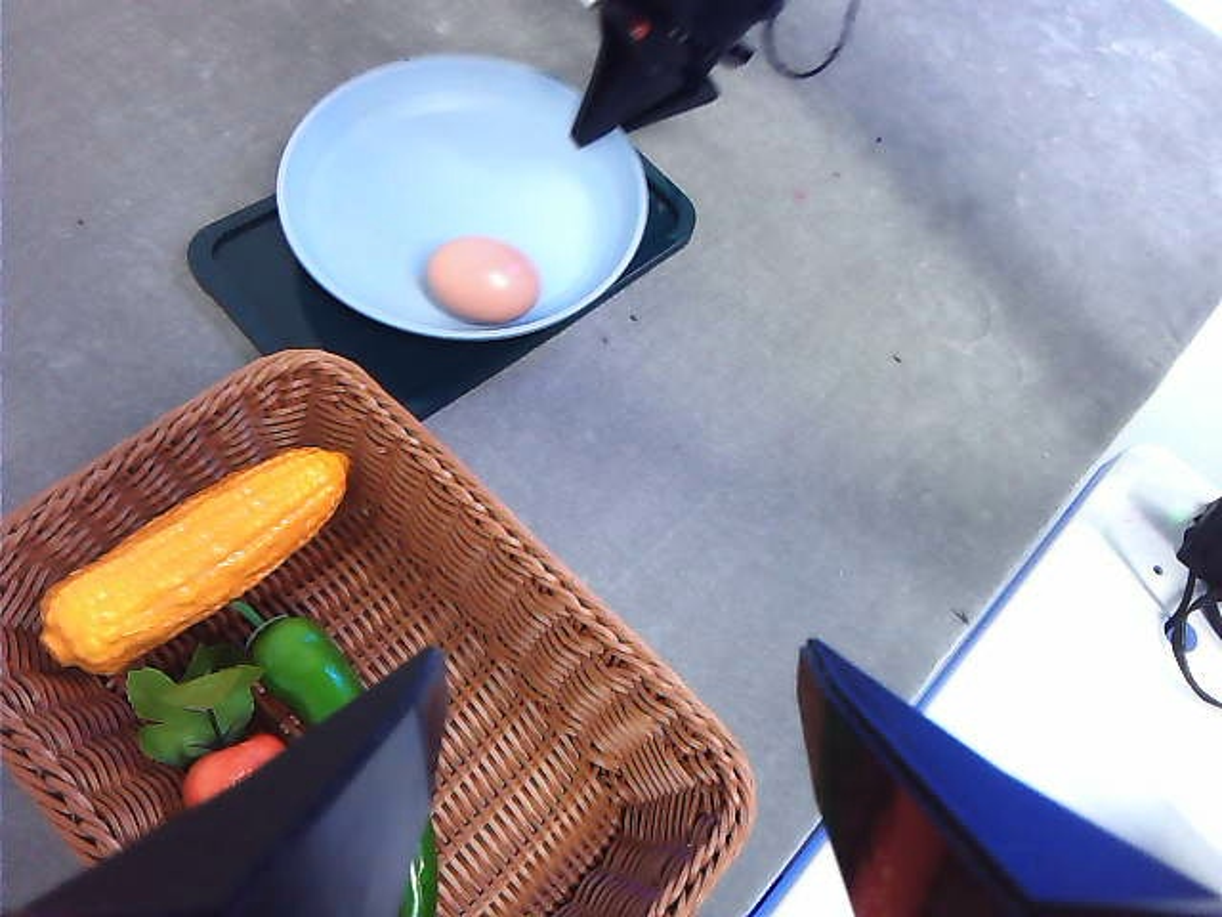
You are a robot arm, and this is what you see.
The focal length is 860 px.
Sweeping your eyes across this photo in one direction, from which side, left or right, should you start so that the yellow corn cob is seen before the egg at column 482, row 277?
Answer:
Left
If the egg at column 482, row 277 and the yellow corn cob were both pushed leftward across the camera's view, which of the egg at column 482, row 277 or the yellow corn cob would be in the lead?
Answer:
The yellow corn cob
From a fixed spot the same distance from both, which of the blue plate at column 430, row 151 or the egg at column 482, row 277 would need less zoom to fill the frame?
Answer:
The blue plate
